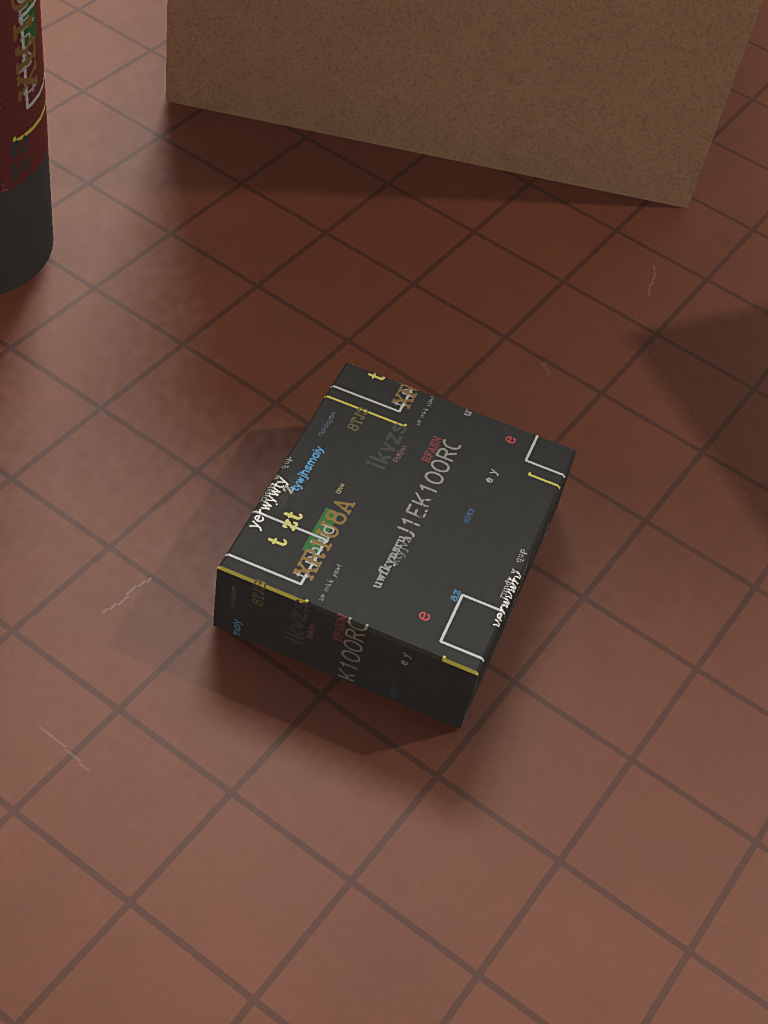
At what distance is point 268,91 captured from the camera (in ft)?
1.778

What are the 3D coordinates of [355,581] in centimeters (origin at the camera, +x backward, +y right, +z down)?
(-38.7, -0.7, 1.8)

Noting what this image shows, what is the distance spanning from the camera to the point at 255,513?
15.64 inches

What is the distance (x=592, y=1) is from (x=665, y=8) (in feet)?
0.080

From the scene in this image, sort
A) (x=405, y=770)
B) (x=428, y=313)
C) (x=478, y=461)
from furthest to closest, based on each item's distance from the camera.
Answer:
1. (x=428, y=313)
2. (x=478, y=461)
3. (x=405, y=770)

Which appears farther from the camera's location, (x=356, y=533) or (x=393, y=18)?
(x=393, y=18)

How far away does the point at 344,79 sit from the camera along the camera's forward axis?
53.3 centimetres

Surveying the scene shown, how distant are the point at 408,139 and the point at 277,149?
4.9 centimetres

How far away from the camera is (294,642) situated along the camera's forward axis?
395 mm

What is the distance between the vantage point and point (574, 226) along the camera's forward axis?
536mm

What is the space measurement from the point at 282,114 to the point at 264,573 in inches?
9.14

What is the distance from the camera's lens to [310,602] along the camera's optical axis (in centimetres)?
38.1

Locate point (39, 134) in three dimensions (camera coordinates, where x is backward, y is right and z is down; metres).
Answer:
(-0.450, -0.105, -0.115)

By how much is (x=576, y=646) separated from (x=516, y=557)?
1.44 inches

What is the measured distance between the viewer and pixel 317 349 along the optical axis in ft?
1.572

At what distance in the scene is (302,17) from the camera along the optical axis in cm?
51.7

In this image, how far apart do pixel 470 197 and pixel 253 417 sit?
139mm

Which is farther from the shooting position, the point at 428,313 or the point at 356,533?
the point at 428,313

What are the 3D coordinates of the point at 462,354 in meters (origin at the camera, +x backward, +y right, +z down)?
(-0.486, 0.026, -0.052)

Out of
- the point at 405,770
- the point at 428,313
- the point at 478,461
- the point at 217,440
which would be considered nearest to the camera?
the point at 405,770

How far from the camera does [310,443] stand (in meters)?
0.416

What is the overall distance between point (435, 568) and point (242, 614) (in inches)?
2.10
